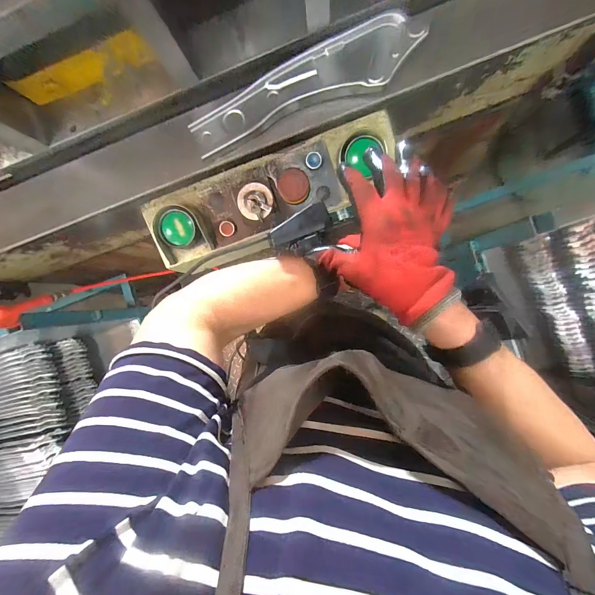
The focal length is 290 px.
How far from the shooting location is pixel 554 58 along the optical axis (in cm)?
54.9

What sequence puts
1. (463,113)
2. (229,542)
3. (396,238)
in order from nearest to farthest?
1. (229,542)
2. (396,238)
3. (463,113)

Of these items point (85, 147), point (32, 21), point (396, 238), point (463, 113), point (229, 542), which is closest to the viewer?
point (229, 542)

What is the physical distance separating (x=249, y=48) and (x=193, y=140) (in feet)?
0.64

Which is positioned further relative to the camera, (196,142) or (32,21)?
(196,142)

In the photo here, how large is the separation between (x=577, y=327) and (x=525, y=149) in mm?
1256

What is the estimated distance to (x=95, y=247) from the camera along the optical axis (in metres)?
0.73

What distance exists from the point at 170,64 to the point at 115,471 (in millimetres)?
570

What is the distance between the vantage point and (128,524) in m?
0.13

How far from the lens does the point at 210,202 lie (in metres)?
0.57

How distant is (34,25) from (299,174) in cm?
39.5

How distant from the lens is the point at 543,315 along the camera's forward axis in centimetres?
83.6

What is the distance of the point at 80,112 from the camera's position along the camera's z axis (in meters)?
0.54

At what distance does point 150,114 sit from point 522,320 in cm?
112.3

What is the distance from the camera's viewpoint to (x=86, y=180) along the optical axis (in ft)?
2.02

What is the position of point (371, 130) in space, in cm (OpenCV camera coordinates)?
(13.5, -30.6, 53.8)

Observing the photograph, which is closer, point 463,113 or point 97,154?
point 97,154

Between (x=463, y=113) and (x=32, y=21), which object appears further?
(x=463, y=113)

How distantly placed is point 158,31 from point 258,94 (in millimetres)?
170

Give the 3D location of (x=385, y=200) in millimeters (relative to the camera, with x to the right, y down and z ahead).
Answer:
(82, -90, 272)

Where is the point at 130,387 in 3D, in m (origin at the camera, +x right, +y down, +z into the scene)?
(-0.115, 0.061, 0.201)

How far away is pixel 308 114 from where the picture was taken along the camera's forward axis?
21.14 inches

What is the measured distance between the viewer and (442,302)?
260mm
